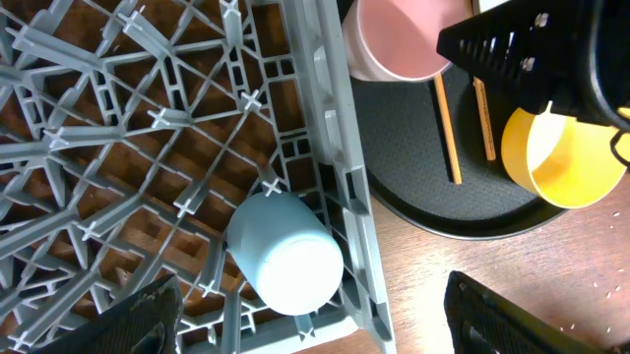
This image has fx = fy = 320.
<question>Suppose someone stood far beyond both objects, looking straight back toward the camera. Which would be farther from them, the chopstick at (456, 166) or the pink cup at (392, 28)?</question>
<answer>The pink cup</answer>
<question>The yellow bowl at (561, 162) would linger in the frame longest under a pan in which direction, right or left?</question>
<answer>Right</answer>
<question>To grab the pink cup at (392, 28), should the gripper head left or right in the camera's view?</question>
<answer>Right</answer>
<question>Which way should the camera turn, right or left, for the yellow bowl at (561, 162) to still be visible after whatever is at the centre of the current view has left the frame?</question>
<answer>Right</answer>
